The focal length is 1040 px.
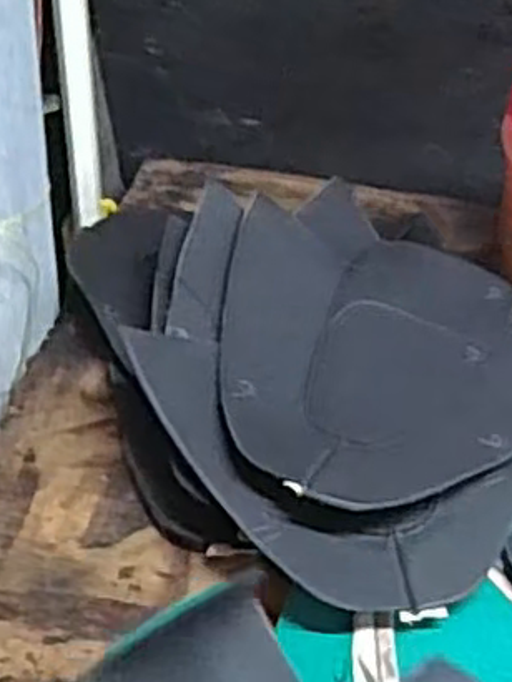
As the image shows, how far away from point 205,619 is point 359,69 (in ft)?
1.821

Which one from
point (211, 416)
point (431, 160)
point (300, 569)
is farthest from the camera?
point (431, 160)

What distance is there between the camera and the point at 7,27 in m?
0.532

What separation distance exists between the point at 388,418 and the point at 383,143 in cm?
32.1

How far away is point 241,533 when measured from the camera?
47.3 centimetres

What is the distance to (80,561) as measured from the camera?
0.506 meters

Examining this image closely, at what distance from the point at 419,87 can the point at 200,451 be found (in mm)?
349

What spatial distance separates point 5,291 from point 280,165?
29.5 cm

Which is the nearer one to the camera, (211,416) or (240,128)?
(211,416)

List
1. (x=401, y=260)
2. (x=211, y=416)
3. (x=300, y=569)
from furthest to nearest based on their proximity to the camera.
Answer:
(x=401, y=260) → (x=211, y=416) → (x=300, y=569)

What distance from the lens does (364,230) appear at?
0.620 metres

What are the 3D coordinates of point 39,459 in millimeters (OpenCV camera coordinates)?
(-110, 62, 553)

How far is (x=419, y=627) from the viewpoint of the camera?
444 mm

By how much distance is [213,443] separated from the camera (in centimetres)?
49.5

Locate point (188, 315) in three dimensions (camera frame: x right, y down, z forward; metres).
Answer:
(-0.034, -0.013, 0.552)

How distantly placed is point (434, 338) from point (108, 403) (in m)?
0.180

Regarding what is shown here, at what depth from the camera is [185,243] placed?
58.2cm

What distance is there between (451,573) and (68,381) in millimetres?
247

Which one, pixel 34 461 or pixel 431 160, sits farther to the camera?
pixel 431 160

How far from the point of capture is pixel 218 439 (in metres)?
0.497

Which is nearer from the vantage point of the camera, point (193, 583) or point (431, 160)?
point (193, 583)

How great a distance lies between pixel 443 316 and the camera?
1.853ft

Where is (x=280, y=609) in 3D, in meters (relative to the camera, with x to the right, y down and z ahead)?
(0.011, 0.124, 0.473)
